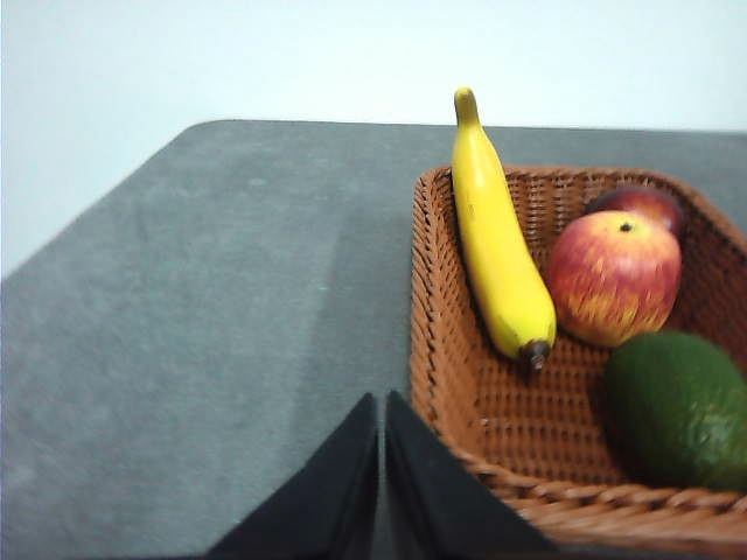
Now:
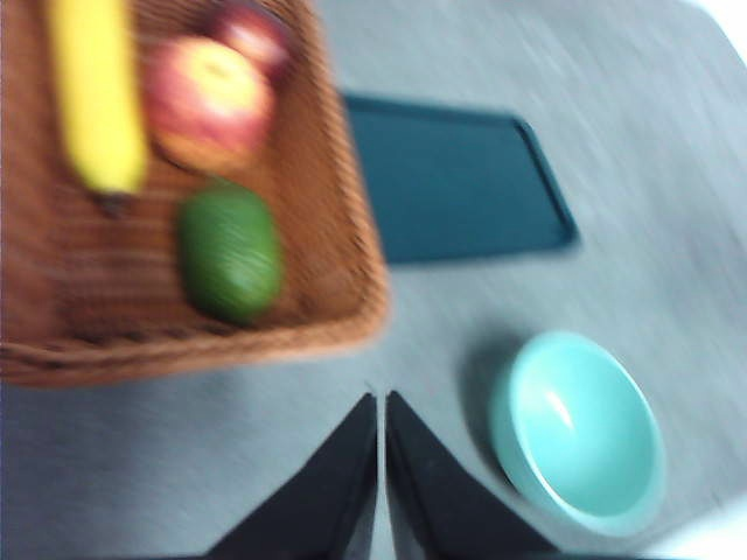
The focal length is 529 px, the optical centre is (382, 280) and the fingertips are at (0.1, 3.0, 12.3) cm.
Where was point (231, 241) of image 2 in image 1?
[696, 378]
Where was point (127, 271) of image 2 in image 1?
[548, 441]
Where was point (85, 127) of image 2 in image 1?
[502, 294]
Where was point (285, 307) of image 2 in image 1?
out of view
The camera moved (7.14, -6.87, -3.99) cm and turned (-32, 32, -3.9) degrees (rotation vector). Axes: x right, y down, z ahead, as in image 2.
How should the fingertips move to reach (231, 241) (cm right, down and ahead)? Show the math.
Match in image 1: (696, 378)
Lens distortion: small
With the camera's turn undone = (696, 378) rotated by (32, -32, 3.9) degrees = (373, 81)
Shift in y = 81 - 241 = -160 px
Pixels from centre = 81 - 280 = -199 px
Depth = (focal length × move down - pixels from centre × move ahead) / shift = (529 × (-6.87) - (-199) × (-3.99)) / (-160) = (-3634.23 - 794.01) / (-160) = -4428.24 / (-160) = 27.7 cm
Right of the camera = (x - centre x) × depth / focal length = (231 - 382) × 27.7 / 529 = -7.9 cm
Down from the camera = (y - centre y) × depth / focal length = (241 - 280) × 27.7 / 529 = -2.0 cm
Offset = (right, down, depth) - fingertips = (-7.9, -2.0, 27.7) - (0.1, 3.0, 12.3) = (-8.0, -5.0, 15.4) cm
Between the fingers? no
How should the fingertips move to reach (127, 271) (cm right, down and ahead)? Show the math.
Match in image 1: (548, 441)
Lens distortion: small
With the camera's turn undone = (548, 441) rotated by (32, -32, 3.9) degrees = (236, 130)
Shift in y = 130 - 271 = -141 px
Pixels from centre = 130 - 280 = -150 px
Depth = (focal length × move down - pixels from centre × move ahead) / shift = (529 × (-6.87) - (-150) × (-3.99)) / (-141) = (-3634.23 - 598.5) / (-141) = -4232.73 / (-141) = 30.0 cm
Right of the camera ≈ -14.3 cm
Down from the camera ≈ -0.5 cm
Offset = (right, down, depth) - fingertips = (-14.3, -0.5, 30.0) - (0.1, 3.0, 12.3) = (-14.4, -3.5, 17.7) cm
Between the fingers? no
